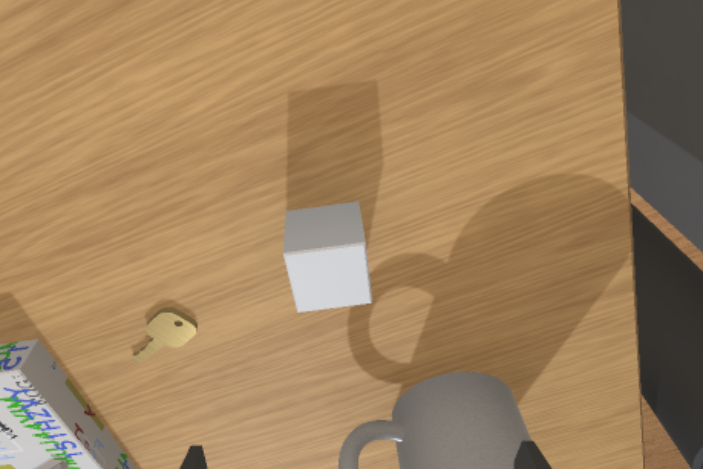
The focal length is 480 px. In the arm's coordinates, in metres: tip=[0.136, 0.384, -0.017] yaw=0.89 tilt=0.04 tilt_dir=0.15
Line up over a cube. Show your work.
Cube: pixel (326, 256)
Going straight down, the gripper lands at: (346, 281)
Gap right in the picture ~ -0.007 m
Gap up in the picture ~ 0.011 m
Picture right, in the arm's axes = (cos(yaw), sin(yaw)) = (cos(0.89), sin(0.89)) = (0.629, 0.777)
Picture up, in the arm's axes = (-sin(yaw), cos(yaw)) = (-0.777, 0.629)
Move = gap right * picture right + gap up * picture up = -0.007 * (0.629, 0.777) + 0.011 * (-0.777, 0.629) = (-0.013, 0.001) m
New position = tip + move = (0.136, 0.384) + (-0.013, 0.001) = (0.123, 0.385) m
Length of the move = sqrt((-0.013)**2 + 0.001**2) = 0.013 m
Lined up already (within 0.02 m)? 0.013 < 0.02, so yes
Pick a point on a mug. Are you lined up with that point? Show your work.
Mug: pixel (447, 463)
Going straight down, the gripper lands at: (346, 281)
Gap right in the picture ~ 0.049 m
Gap up in the picture ~ -0.098 m
Picture right, in the arm's axes = (cos(yaw), sin(yaw)) = (cos(0.89), sin(0.89)) = (0.629, 0.777)
Picture up, in the arm's axes = (-sin(yaw), cos(yaw)) = (-0.777, 0.629)
Move = gap right * picture right + gap up * picture up = 0.049 * (0.629, 0.777) + (-0.098) * (-0.777, 0.629) = (0.107, -0.024) m
New position = tip + move = (0.136, 0.384) + (0.107, -0.024) = (0.243, 0.360) m
Length of the move = sqrt(0.107**2 + (-0.024)**2) = 0.110 m
Lined up (within 0.02 m)? 0.110 >= 0.02, so no
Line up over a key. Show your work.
Key: pixel (166, 331)
Going straight down, the gripper lands at: (346, 281)
Gap right in the picture ~ -0.083 m
Gap up in the picture ~ -0.052 m
Picture right, in the arm's axes = (cos(yaw), sin(yaw)) = (cos(0.89), sin(0.89)) = (0.629, 0.777)
Picture up, in the arm's axes = (-sin(yaw), cos(yaw)) = (-0.777, 0.629)
Move = gap right * picture right + gap up * picture up = -0.083 * (0.629, 0.777) + (-0.052) * (-0.777, 0.629) = (-0.012, -0.097) m
New position = tip + move = (0.136, 0.384) + (-0.012, -0.097) = (0.124, 0.287) m
Length of the move = sqrt((-0.012)**2 + (-0.097)**2) = 0.098 m
Lined up already (within 0.02 m)? 0.098 >= 0.02, so no
